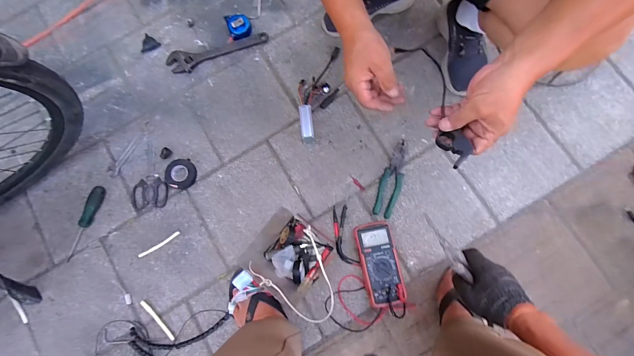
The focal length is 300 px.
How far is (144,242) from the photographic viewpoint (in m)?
0.75

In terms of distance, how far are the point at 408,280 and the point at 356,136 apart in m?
0.38

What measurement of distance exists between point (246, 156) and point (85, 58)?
0.56 metres

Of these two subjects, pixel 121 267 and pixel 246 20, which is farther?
pixel 246 20

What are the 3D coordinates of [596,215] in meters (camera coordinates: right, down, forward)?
(0.675, 0.091, 0.720)

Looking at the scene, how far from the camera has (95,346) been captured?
71.7 centimetres

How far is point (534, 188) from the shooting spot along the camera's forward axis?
733 mm

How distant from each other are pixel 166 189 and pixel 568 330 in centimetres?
102.1

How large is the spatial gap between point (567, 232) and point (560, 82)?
379mm

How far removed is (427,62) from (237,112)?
523 millimetres

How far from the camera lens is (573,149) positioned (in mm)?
740

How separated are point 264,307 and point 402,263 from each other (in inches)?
13.33

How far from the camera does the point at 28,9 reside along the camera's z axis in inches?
35.18

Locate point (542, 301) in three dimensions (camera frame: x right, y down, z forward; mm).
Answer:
(525, 289, 693)

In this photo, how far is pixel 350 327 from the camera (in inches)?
27.72

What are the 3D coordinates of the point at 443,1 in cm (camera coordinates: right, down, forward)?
(34.9, -48.9, 82.6)

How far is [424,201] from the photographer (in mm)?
748

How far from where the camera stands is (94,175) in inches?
31.46

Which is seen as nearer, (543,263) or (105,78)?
(543,263)

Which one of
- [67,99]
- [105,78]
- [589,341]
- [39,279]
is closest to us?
[67,99]

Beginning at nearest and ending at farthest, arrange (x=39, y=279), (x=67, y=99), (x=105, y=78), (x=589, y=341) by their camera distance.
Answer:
(x=67, y=99) → (x=589, y=341) → (x=39, y=279) → (x=105, y=78)

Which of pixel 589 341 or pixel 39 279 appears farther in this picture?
pixel 39 279

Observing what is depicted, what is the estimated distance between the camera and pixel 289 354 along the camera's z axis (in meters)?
0.57
